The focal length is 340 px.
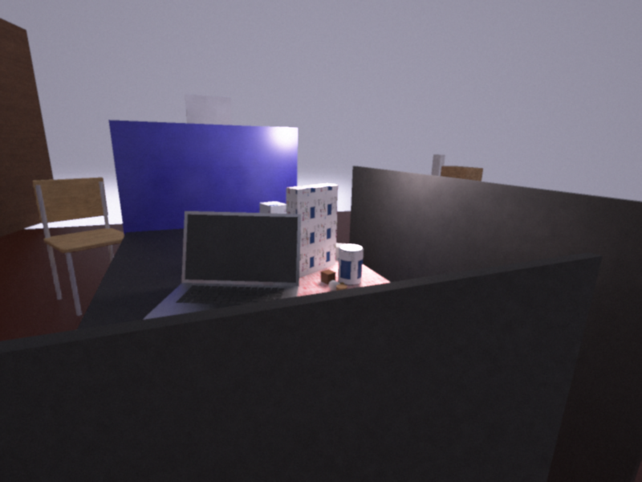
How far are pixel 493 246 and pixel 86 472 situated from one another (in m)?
1.148

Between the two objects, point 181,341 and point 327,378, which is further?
point 327,378

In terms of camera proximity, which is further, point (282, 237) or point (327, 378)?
point (282, 237)

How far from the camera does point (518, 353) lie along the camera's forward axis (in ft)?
1.697

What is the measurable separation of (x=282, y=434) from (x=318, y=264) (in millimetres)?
777

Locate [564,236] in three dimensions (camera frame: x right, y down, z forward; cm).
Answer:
(65.0, -1.2, 92.0)

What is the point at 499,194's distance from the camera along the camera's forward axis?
1094 millimetres

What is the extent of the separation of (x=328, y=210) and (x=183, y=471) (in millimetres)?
867

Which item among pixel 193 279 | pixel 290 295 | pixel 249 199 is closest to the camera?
pixel 290 295

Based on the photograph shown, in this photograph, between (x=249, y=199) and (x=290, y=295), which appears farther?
(x=249, y=199)

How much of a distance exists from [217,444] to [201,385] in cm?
7.6

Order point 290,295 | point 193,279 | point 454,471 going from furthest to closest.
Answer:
point 193,279, point 290,295, point 454,471

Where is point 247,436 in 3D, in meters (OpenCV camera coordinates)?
(-0.078, 0.207, 0.366)

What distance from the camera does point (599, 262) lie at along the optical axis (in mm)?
539

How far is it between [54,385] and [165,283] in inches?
30.91

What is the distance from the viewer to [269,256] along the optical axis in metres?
0.999

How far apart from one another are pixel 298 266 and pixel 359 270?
0.614 ft

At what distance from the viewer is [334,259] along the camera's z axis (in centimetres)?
120.6

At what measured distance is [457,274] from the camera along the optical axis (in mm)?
444

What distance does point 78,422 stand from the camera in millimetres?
295

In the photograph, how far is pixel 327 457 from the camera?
1.374ft

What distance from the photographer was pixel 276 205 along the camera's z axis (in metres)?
1.168

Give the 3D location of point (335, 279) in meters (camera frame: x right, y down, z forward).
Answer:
(0.043, 0.117, 1.055)
